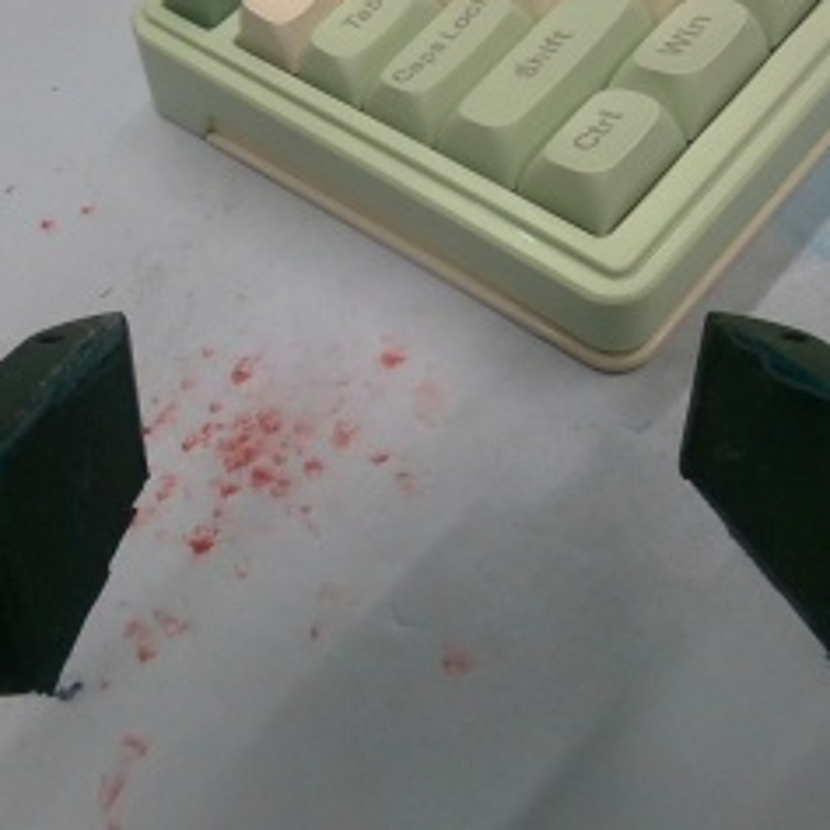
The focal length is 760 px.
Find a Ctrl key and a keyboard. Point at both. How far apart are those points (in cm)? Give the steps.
Ctrl key: at (614, 148), depth ≈ 11.8 cm
Keyboard: at (562, 138), depth ≈ 12.3 cm
Offset across the image ≈ 0.8 cm
Depth offset = 12.3 - 11.8 = 0.5 cm
Straight-line distance = √(offset across the image² + depth offset²) = √(0.8² + 0.5²) = 0.9 cm
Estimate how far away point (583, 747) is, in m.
0.108
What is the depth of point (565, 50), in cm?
13.0
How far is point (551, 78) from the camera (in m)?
0.128
